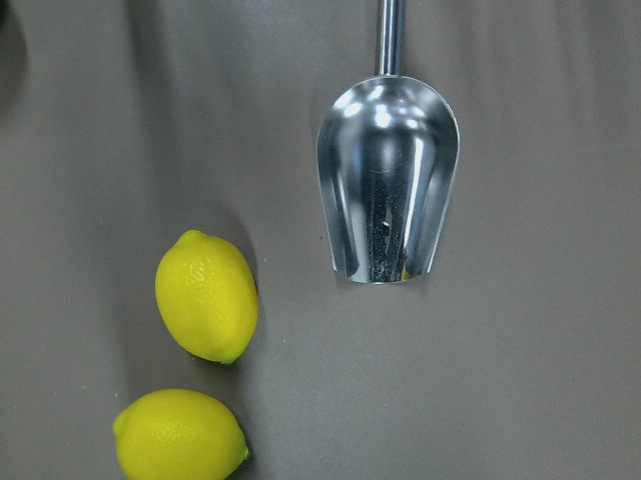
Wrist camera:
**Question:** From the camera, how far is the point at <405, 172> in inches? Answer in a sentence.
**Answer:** From the viewpoint of this photo, the point at <405, 172> is 12.5 inches away.

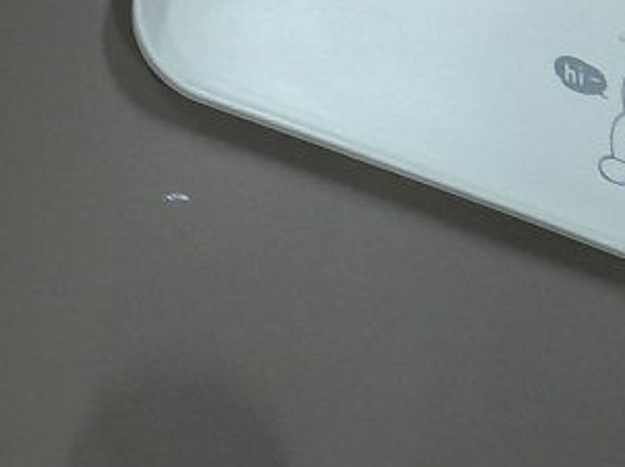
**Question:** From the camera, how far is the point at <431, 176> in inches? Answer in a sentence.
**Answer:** From the viewpoint of this photo, the point at <431, 176> is 15.1 inches away.

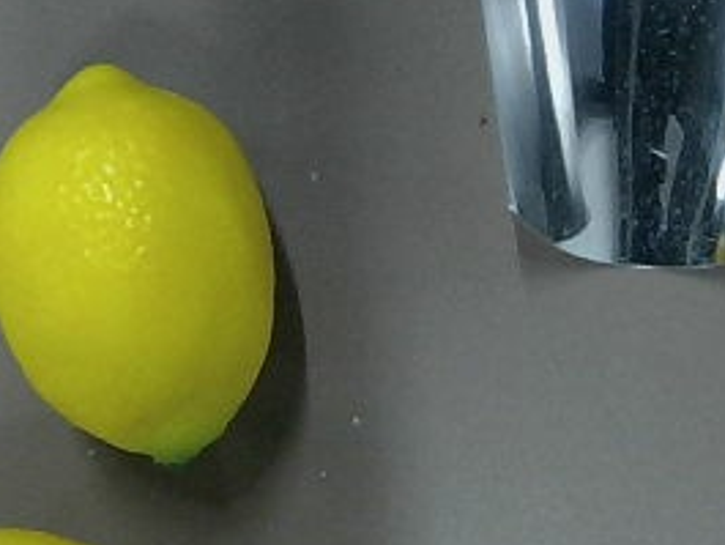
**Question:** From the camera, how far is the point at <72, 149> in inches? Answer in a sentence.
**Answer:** From the viewpoint of this photo, the point at <72, 149> is 10.9 inches away.

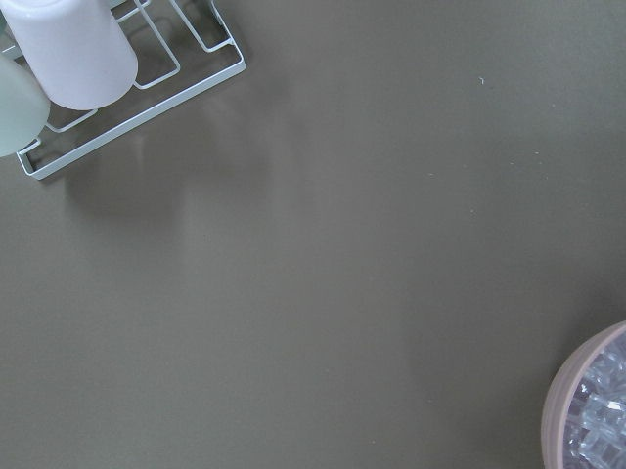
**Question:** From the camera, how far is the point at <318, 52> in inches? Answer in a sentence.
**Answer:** From the viewpoint of this photo, the point at <318, 52> is 17.2 inches away.

